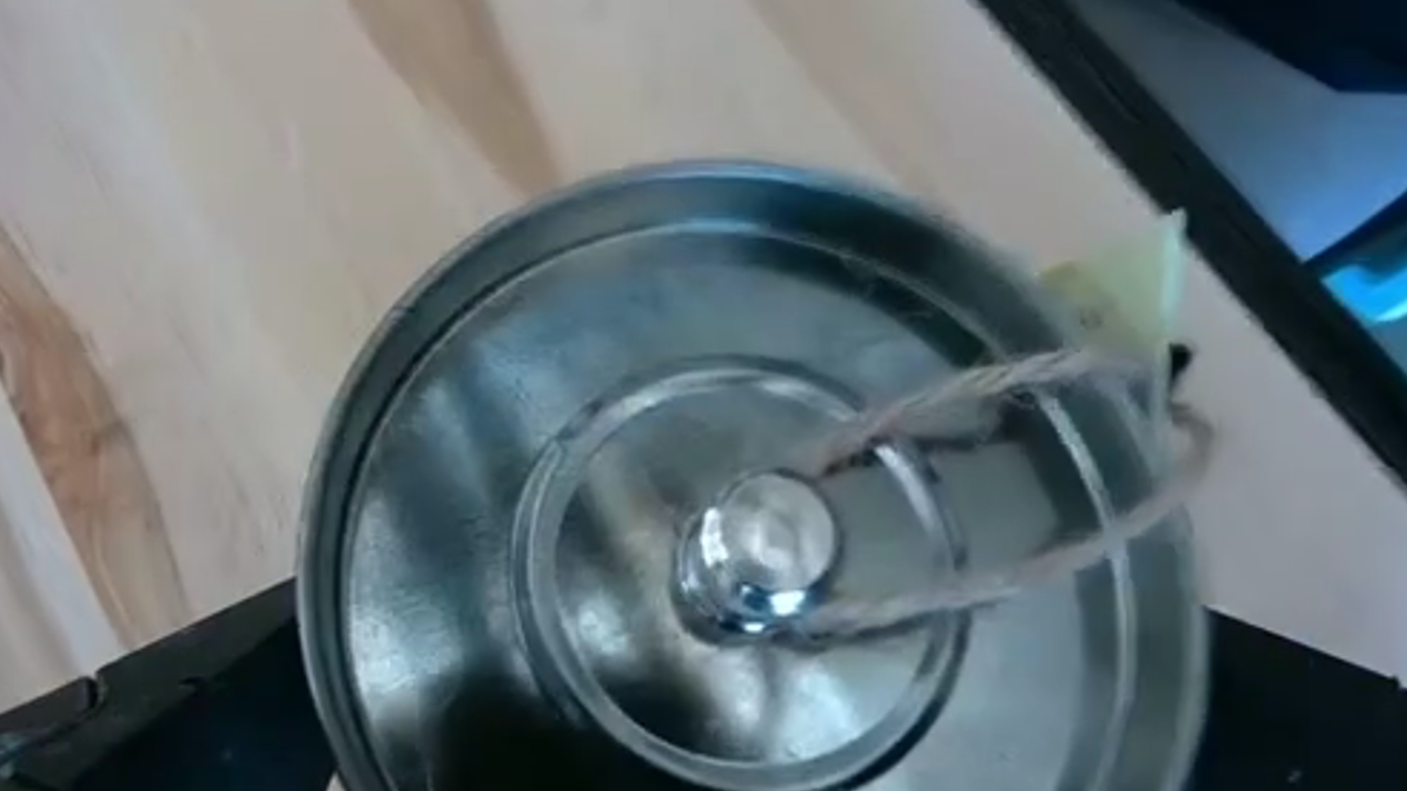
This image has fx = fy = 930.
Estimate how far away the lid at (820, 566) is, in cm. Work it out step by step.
Actual size ≈ 8.7 cm
Edges: (302, 566), (1187, 566)
Size in pixels = 1187 − 302 = 885 px
Distance from the camera = focal length × actual size / size in pixels = 930 × 8.7 / 885 = 9.1 cm
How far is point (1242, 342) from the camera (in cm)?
20.5
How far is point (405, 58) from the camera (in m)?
0.20
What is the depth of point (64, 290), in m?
0.18
